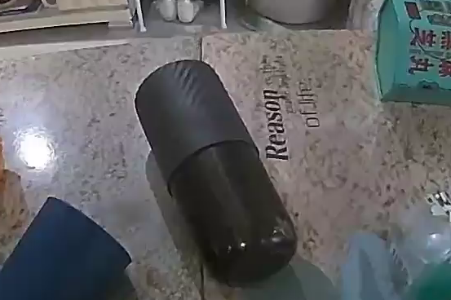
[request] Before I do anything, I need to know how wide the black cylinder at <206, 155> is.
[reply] The black cylinder at <206, 155>: about 7.0cm.
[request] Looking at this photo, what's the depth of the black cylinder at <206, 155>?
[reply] Depth: 34.6cm.
